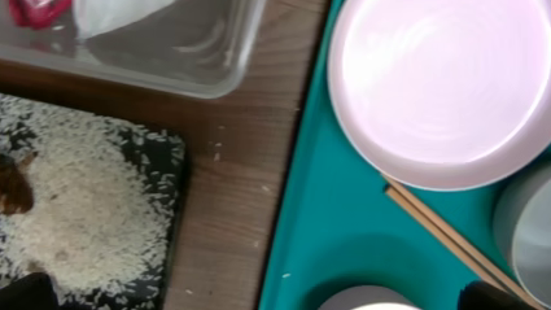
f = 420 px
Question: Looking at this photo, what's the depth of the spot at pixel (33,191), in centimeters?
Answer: Approximately 31.8 cm.

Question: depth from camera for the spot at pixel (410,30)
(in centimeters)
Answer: The camera is 31.4 cm from the spot at pixel (410,30).

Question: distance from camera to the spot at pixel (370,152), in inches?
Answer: I'd estimate 12.7 in.

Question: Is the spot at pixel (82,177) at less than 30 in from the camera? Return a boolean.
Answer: true

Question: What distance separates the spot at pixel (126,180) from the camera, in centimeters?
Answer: I'd say 32.5 cm.

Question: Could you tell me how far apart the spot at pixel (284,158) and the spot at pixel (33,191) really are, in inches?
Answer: They're about 7.8 in apart.

